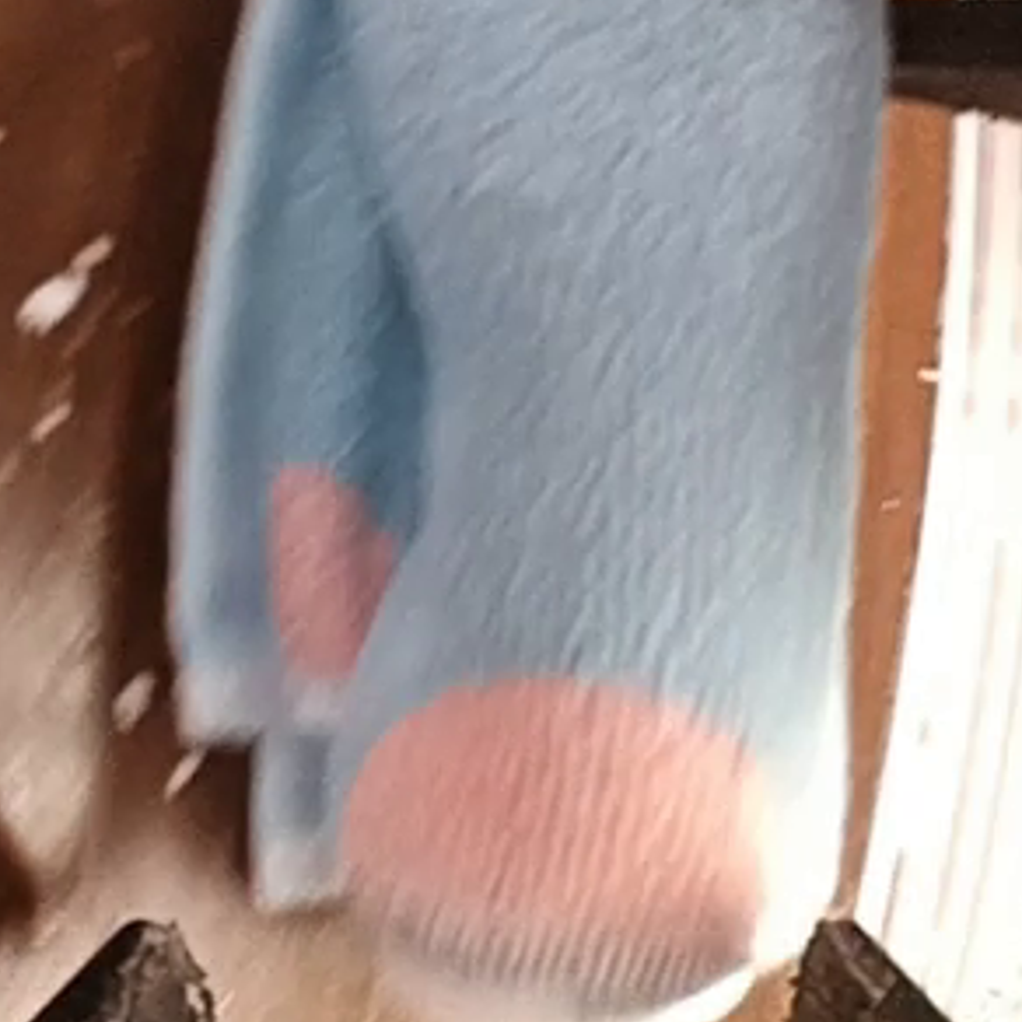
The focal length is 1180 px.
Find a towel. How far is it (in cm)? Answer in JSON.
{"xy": [523, 414], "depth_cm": 10.4}
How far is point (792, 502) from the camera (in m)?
0.10
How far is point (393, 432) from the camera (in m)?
0.12
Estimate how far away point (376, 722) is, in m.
0.10
